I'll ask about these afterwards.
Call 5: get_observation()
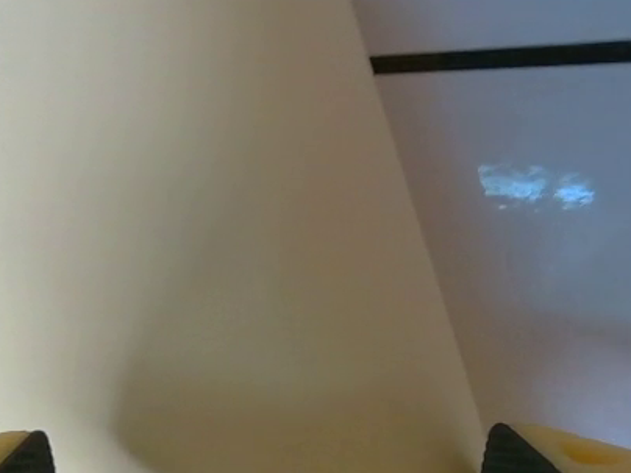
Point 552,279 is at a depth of 12.1 centimeters.
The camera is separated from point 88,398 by 11.3 centimeters.
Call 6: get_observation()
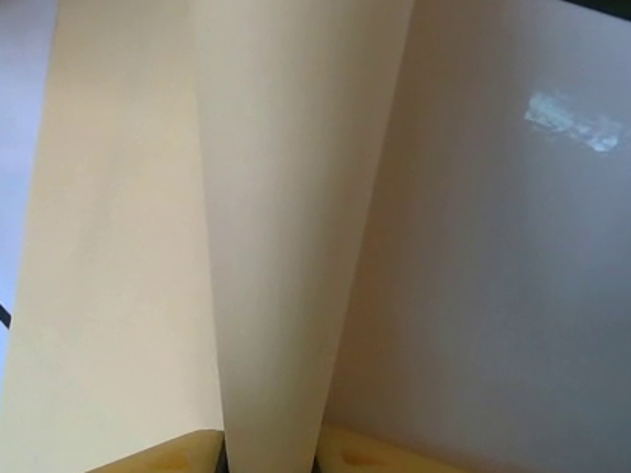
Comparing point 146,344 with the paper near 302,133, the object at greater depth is point 146,344.
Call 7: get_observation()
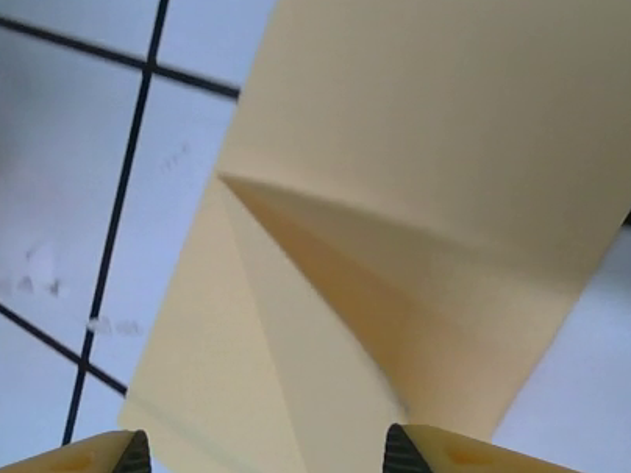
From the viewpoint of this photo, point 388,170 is 15.0 centimeters away.
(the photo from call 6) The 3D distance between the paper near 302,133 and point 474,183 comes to 2.9 centimeters.
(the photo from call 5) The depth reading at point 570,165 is 11.8 centimeters.
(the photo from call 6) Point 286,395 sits 6.7 centimeters from the camera.
